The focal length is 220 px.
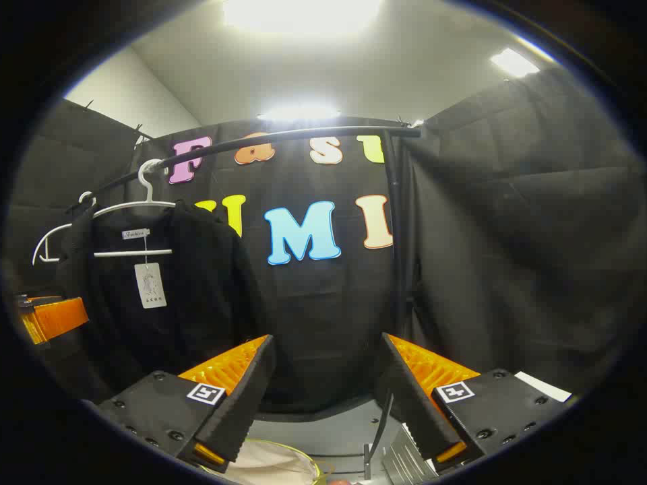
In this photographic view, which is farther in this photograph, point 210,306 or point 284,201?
point 284,201

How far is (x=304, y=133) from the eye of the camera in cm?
27.2

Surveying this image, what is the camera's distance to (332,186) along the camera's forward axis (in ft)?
3.338

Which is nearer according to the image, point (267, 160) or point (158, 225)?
point (158, 225)

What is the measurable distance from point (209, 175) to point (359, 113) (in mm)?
2305

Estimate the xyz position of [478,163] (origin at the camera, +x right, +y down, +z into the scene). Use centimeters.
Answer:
(61.0, -36.1, 63.3)

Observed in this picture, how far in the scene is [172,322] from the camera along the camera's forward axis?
0.299 m

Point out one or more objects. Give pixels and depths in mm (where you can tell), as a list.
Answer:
- jacket (191, 296): 314 mm
- hamper (298, 455)

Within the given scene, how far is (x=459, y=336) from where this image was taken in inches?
25.00

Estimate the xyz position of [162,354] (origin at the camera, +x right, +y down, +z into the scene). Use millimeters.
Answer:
(-304, 234, 262)

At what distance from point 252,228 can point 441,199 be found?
86.9cm

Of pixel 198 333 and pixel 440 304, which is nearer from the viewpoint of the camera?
pixel 198 333

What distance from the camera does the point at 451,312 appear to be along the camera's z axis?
2.269ft

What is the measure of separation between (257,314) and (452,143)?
105.8 centimetres

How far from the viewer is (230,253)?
1.246 feet

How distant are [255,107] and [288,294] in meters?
2.567

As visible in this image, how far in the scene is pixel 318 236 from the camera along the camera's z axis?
3.166ft

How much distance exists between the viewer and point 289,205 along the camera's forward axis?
987 mm
